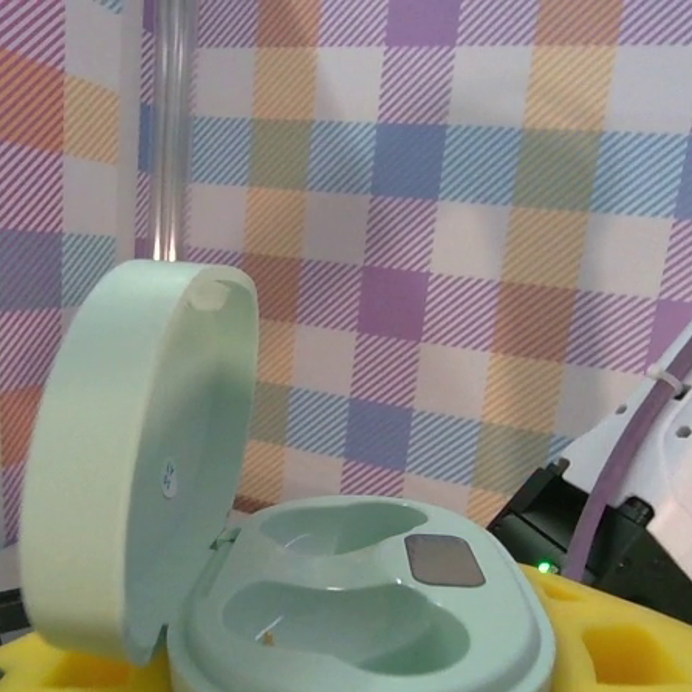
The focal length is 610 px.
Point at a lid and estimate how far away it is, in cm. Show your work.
Location: (171, 316)
Endpoints: (92, 652), (179, 263)
Apparent span = sqrt((179 - 92)^2 + (652 - 263)^2) = 399 px
Actual span ≈ 3.8 cm
Distance from the camera = focal length * actual span / apparent span = 610 * 3.8 / 399 = 5.8 cm
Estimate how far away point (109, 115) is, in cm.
74.4
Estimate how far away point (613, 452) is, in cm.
25.2
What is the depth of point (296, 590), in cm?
6.6
